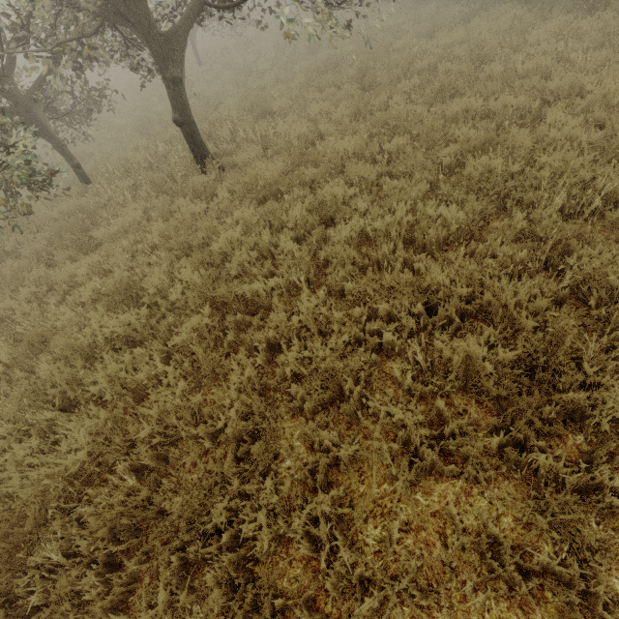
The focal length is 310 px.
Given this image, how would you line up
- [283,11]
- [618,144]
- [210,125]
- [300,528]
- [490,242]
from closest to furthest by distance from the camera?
[300,528]
[490,242]
[618,144]
[283,11]
[210,125]

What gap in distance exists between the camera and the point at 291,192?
222 inches

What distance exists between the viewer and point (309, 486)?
2602 mm

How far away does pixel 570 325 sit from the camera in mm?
2473

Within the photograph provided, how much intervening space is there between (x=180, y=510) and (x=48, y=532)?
1.45 meters

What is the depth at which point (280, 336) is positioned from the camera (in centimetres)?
372

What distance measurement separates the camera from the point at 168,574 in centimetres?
242

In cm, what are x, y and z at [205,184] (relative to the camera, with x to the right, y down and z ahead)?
(-231, -278, 686)

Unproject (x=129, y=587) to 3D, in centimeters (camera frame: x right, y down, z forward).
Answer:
(-145, 224, 249)

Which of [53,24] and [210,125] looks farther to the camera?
[210,125]

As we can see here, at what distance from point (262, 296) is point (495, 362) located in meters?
2.73

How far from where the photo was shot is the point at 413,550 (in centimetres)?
222

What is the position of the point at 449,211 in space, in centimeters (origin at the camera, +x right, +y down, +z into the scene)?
(193, -136, 427)

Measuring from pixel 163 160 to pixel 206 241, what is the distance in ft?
19.2

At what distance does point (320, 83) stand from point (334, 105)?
5.86 ft

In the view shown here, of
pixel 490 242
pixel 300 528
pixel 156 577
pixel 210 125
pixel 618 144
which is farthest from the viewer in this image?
pixel 210 125

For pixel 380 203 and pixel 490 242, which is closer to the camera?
pixel 490 242

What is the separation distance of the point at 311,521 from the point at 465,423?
151cm

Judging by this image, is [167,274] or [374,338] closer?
[374,338]

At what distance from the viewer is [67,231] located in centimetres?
676

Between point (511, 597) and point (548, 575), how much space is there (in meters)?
0.29

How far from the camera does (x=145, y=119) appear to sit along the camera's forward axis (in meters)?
13.3

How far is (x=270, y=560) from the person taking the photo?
8.23 ft
